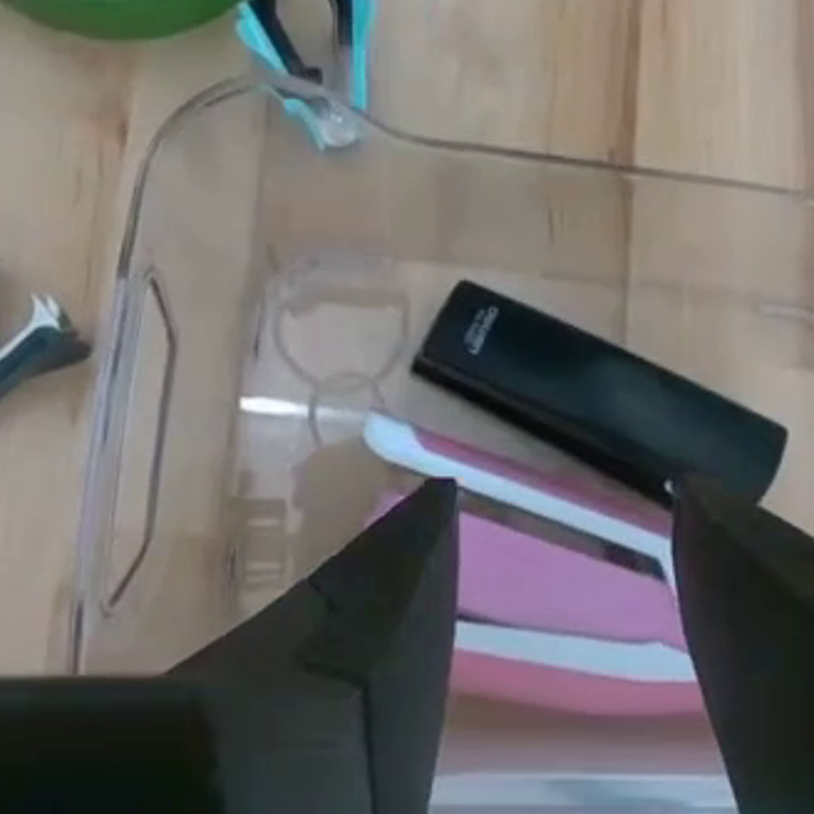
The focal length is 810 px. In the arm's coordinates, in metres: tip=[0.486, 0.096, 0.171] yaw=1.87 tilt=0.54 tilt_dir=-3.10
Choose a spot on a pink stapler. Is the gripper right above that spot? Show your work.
Pink stapler: pixel (567, 631)
Spot straight below the gripper: (453, 503)
Offset right in the image ≈ 0.033 m
Offset up in the image ≈ -0.039 m
Image right, in the arm's axes = (cos(yaw), sin(yaw)) = (cos(1.87), sin(1.87)) = (-0.295, 0.956)
Image up, in the arm's axes = (-sin(yaw), cos(yaw)) = (-0.956, -0.295)
Move = offset right × image right + offset up × image up = 0.033 × (-0.295, 0.956) + (-0.039) × (-0.956, -0.295) = (0.028, 0.043) m
New position = tip + move = (0.486, 0.096) + (0.028, 0.043) = (0.514, 0.139) m
Length of the move = √(0.028² + 0.043²) = 0.051 m
Lined up (within 0.02 m)? 0.051 ≥ 0.02, so no
